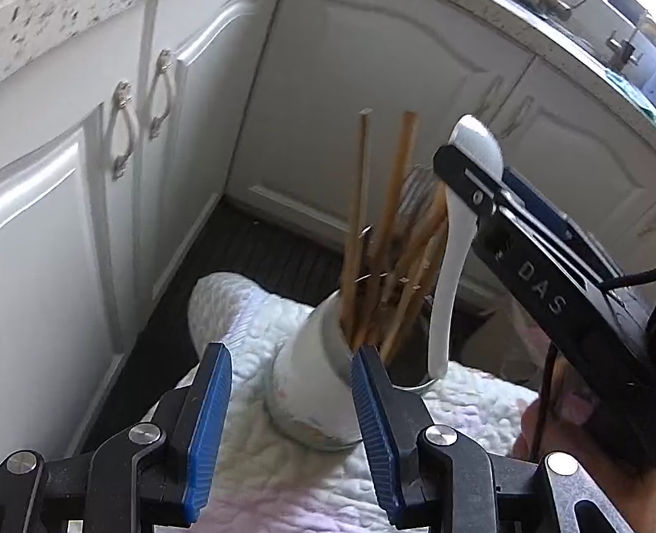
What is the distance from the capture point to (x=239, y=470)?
28.1 centimetres

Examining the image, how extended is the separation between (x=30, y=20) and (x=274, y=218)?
0.925 m

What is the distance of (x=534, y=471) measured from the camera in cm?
7.2

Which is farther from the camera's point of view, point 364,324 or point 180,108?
point 180,108

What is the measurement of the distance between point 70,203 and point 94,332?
25.1cm

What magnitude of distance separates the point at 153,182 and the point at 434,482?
19.74 inches

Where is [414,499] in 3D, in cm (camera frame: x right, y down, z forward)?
(1.7, 4.4, 6.9)

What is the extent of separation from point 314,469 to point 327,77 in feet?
2.232

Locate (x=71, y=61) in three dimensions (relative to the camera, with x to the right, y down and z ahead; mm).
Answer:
(-161, -132, 205)

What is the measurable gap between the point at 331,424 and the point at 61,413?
0.396m

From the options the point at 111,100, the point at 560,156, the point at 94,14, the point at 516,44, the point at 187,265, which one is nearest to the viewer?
the point at 94,14

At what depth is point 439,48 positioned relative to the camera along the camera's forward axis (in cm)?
64.4

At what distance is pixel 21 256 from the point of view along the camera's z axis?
0.801 feet

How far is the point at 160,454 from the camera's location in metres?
0.071

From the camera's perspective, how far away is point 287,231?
1103mm

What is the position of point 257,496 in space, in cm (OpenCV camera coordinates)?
(-4.9, 17.2, 27.2)

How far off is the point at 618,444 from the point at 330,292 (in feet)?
3.116

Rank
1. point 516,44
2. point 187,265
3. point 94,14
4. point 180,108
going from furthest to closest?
1. point 187,265
2. point 516,44
3. point 180,108
4. point 94,14

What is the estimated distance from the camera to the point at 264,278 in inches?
39.12

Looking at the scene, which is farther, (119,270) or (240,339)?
(119,270)

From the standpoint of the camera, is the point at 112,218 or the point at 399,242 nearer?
the point at 399,242

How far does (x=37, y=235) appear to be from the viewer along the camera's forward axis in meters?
0.259

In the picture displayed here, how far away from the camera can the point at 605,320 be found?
108 mm
